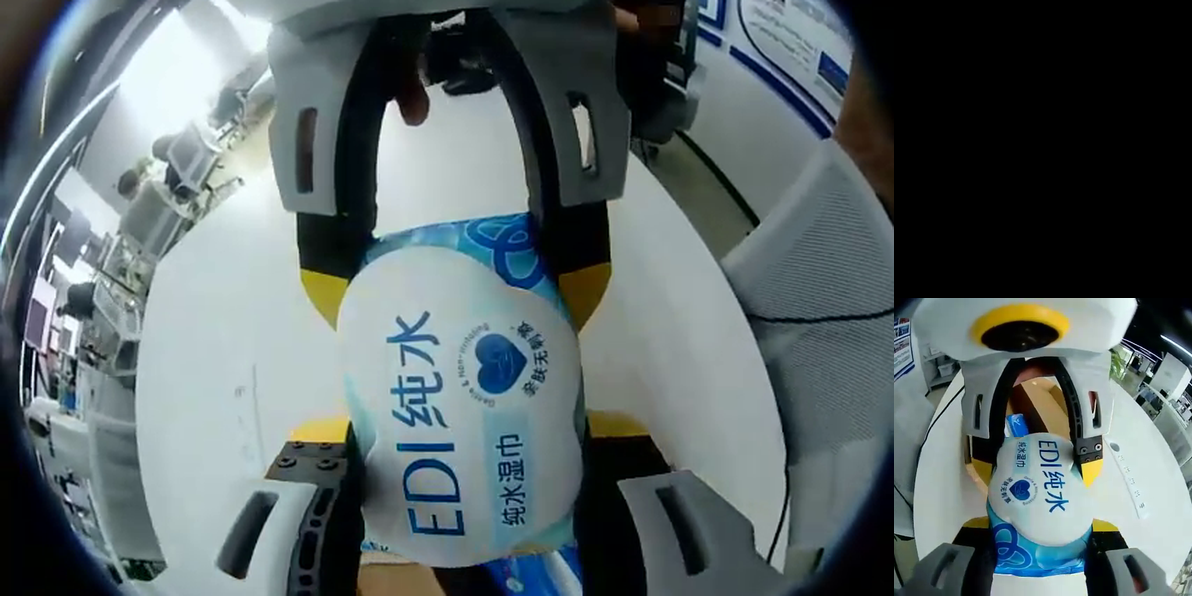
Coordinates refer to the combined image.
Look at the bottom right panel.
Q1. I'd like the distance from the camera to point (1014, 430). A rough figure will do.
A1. The depth is 11 inches.

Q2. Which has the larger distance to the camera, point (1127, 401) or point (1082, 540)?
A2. The more distant is point (1127, 401).

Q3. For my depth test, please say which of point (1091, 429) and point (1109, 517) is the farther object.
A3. Point (1109, 517) is the farther one.

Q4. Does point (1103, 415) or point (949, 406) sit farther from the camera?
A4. It would be point (949, 406).

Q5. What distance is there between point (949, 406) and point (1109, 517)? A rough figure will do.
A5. ~24 inches

